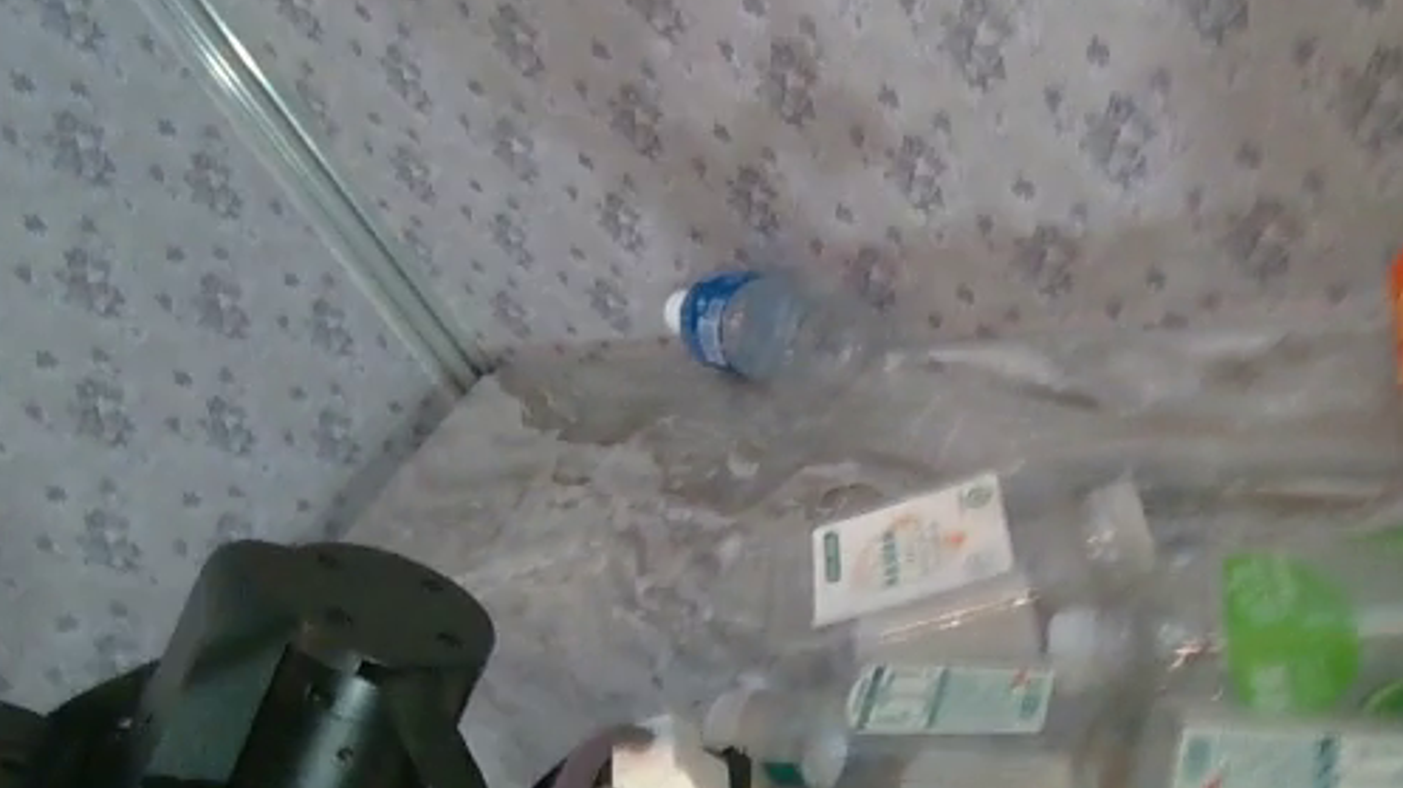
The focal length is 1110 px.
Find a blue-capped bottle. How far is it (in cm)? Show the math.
Location: (752, 323)
Opposite edges: (670, 327), (870, 327)
Size in pixels = 870 − 670 = 200 px
Actual size ≈ 13.1 cm
Distance from the camera = focal length × actual size ÷ size in pixels = 1110 × 13.1 ÷ 200 = 72.7 cm
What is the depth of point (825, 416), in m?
0.661
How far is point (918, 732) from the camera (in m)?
0.392
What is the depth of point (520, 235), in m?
0.809
